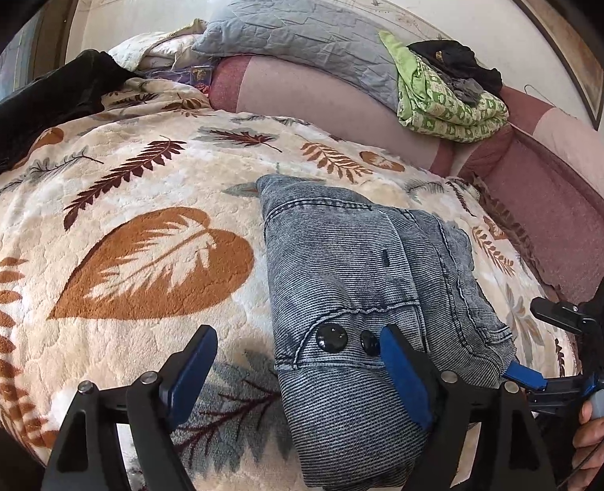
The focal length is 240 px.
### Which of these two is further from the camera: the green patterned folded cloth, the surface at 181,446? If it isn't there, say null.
the green patterned folded cloth

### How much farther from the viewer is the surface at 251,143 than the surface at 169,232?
approx. 195 millimeters

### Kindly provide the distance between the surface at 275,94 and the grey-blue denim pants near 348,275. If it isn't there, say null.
approx. 592 millimeters

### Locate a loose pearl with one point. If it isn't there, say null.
null

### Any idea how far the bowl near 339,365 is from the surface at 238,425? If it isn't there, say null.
null

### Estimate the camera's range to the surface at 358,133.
approx. 616 millimeters

